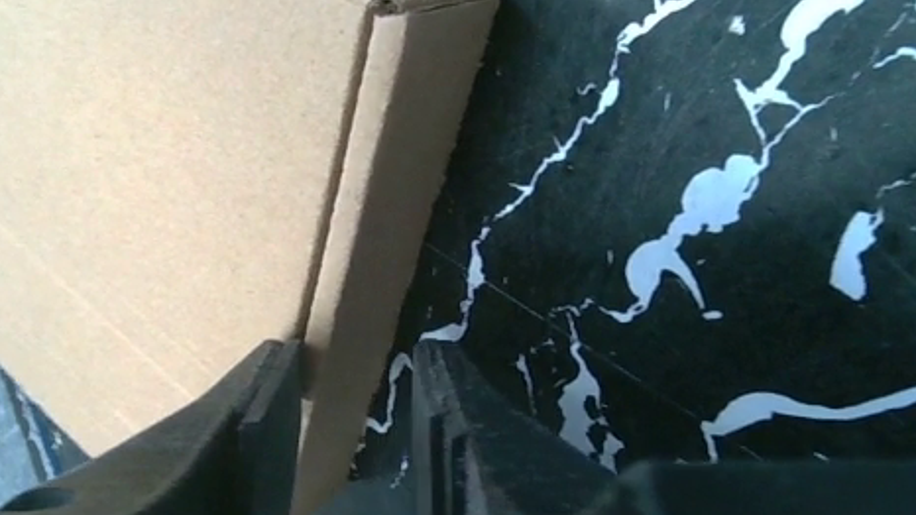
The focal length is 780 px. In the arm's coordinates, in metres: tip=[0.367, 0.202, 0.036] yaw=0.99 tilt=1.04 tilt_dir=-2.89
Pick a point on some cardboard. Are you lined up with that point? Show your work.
Cardboard: pixel (154, 101)
Where the gripper would land, going straight down: (356, 353)
Gap right in the picture ≈ -0.034 m
Gap up in the picture ≈ 0.046 m
Picture right, in the arm's axes = (cos(yaw), sin(yaw)) = (cos(0.99), sin(0.99)) = (0.549, 0.836)
Picture up, in the arm's axes = (-sin(yaw), cos(yaw)) = (-0.836, 0.549)
Move = gap right × picture right + gap up × picture up = -0.034 × (0.549, 0.836) + 0.046 × (-0.836, 0.549) = (-0.057, -0.003) m
Target = tip + move = (0.367, 0.202) + (-0.057, -0.003) = (0.310, 0.199) m
Distance to move = √((-0.057)² + (-0.003)²) = 0.057 m
Lined up (within 0.02 m)? 0.057 ≥ 0.02, so no
